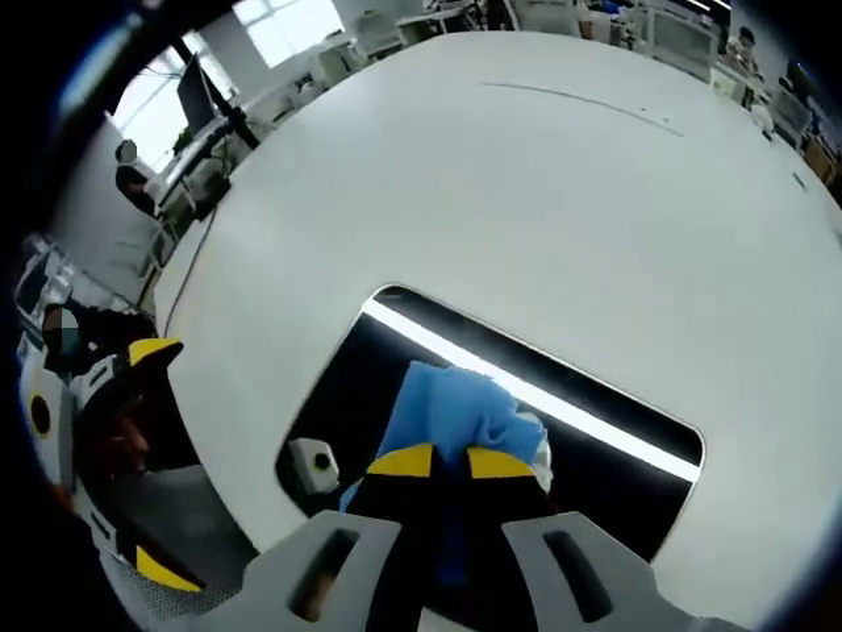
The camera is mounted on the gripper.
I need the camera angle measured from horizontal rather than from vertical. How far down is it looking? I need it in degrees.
61 deg.

